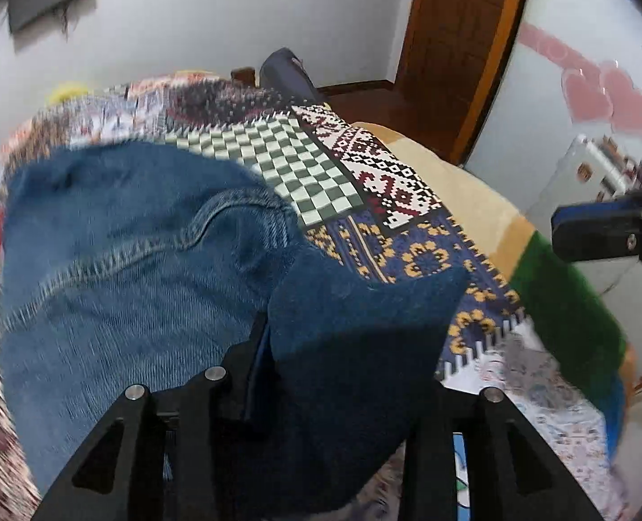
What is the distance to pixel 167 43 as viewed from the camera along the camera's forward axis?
815 mm

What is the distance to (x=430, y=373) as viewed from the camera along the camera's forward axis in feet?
0.222

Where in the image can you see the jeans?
[353, 324]

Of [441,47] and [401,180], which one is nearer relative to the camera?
[401,180]

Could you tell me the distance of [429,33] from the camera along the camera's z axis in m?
1.282

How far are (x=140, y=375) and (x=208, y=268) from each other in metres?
0.058

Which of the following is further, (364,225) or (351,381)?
(364,225)

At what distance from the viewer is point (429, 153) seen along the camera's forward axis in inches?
12.36

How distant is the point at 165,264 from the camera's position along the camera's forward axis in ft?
0.376

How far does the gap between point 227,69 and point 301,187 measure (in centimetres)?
134.9

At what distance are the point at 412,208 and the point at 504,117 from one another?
3.213 ft

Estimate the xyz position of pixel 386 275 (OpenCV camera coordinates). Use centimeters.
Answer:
(5.3, 1.3, 21.9)

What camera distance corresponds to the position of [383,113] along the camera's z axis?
1599mm

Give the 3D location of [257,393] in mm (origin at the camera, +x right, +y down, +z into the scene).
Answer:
(-17, 36, 68)

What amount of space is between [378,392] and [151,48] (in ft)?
4.766

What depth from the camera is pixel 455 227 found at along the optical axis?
0.246 m

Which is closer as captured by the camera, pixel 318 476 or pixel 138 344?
pixel 318 476

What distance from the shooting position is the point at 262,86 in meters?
1.217

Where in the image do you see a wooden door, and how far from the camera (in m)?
(451, 47), 1.209 m
